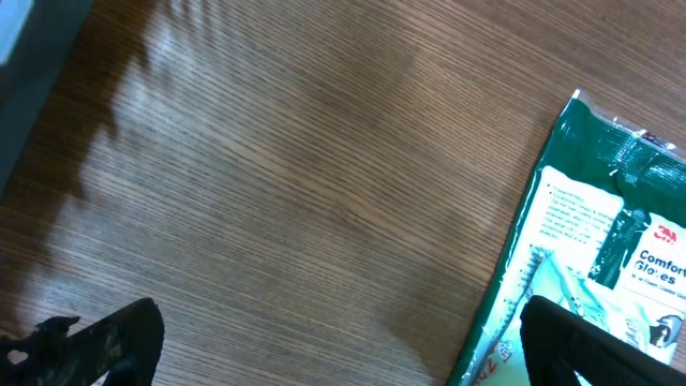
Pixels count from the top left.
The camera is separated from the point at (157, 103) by 174 mm.
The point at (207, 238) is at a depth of 181 mm.
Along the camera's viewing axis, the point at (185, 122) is 176 mm out.
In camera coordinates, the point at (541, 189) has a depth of 197 mm.
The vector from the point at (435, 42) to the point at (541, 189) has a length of 103 mm.
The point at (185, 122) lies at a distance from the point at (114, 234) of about 67 mm.
